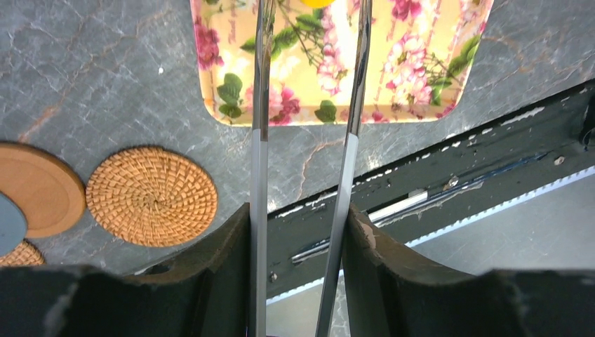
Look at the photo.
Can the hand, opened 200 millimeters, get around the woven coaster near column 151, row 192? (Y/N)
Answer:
Y
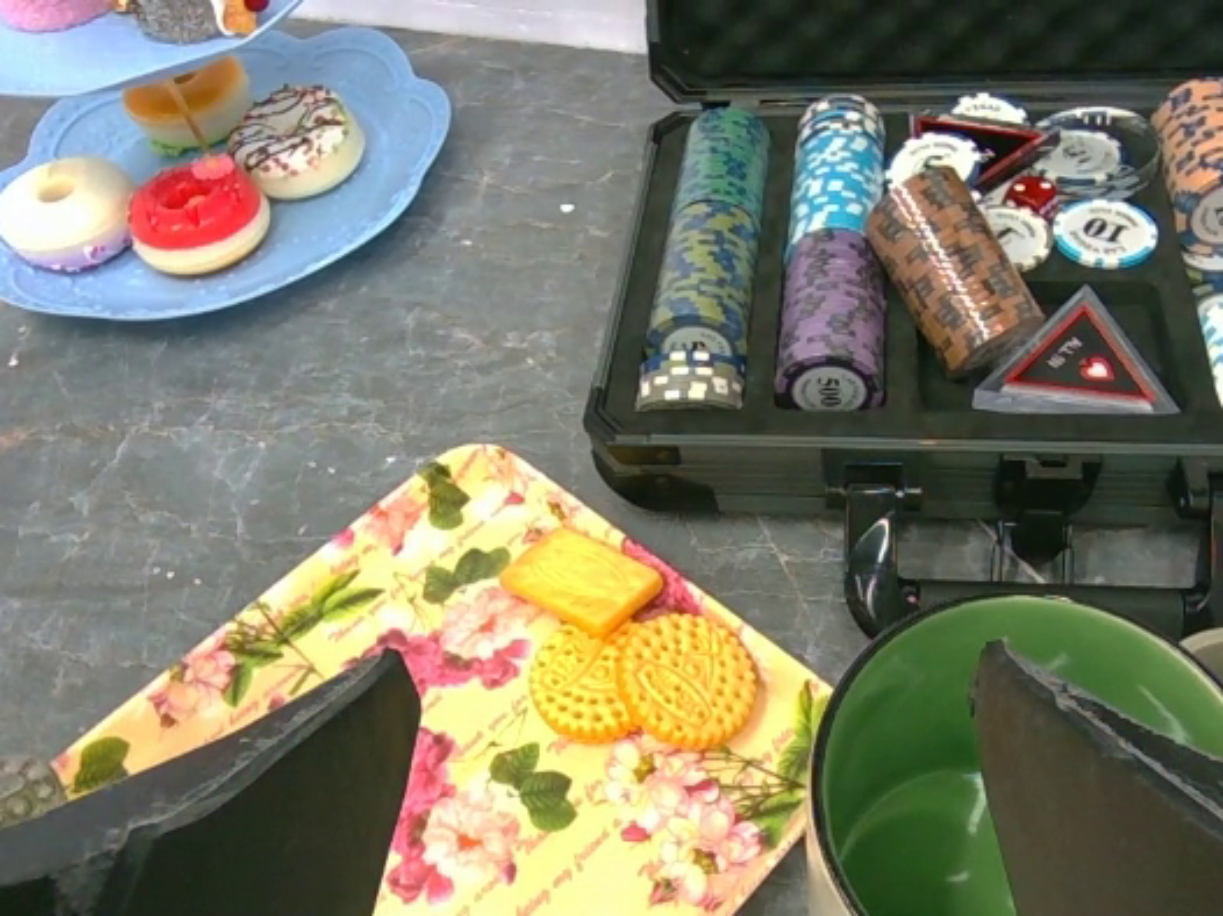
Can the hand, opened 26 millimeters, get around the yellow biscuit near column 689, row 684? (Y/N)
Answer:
N
